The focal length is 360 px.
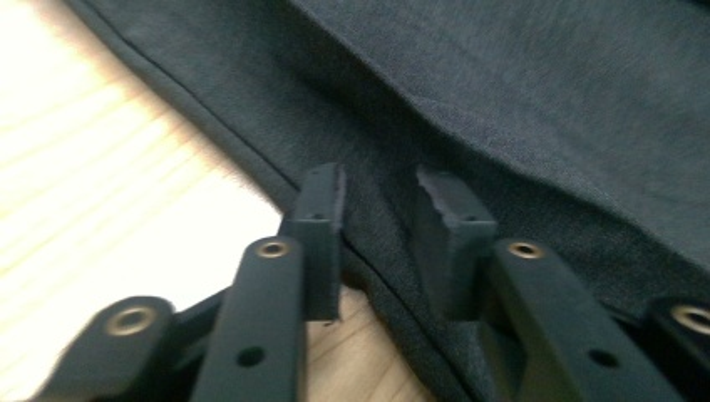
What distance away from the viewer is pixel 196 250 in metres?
0.124

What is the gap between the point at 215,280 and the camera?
11.5cm

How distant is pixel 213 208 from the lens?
0.404 ft
